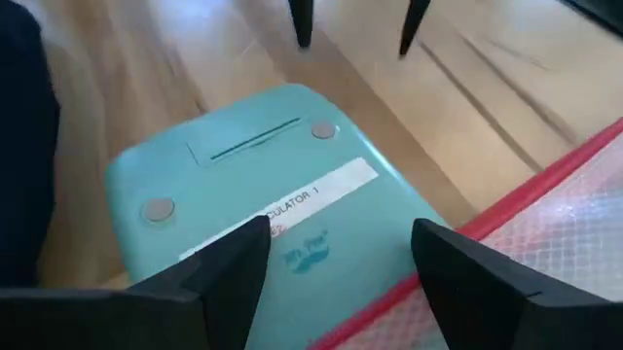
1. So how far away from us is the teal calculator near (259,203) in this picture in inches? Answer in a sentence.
The range from the camera to the teal calculator near (259,203) is 5.0in.
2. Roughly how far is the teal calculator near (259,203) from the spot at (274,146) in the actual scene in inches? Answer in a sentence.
Measured point to point, the teal calculator near (259,203) and the spot at (274,146) are 1.2in apart.
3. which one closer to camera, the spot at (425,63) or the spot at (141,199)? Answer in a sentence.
The spot at (425,63) and the spot at (141,199) differ in depth, and the closer of them is the spot at (141,199).
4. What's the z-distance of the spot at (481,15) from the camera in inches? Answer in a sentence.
Along the camera's viewing axis, the spot at (481,15) is 9.6in out.
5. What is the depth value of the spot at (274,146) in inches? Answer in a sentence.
From where the picture was taken, the spot at (274,146) is about 5.8in away.
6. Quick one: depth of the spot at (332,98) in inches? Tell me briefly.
Measured from the camera, the spot at (332,98) is 7.7in away.
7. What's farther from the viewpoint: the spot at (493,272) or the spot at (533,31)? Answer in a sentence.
Of the two, the spot at (493,272) and the spot at (533,31), the farther is the spot at (533,31).
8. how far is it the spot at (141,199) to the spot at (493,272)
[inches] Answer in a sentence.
In the real scene, the spot at (141,199) and the spot at (493,272) are separated by 5.1in, point to point.
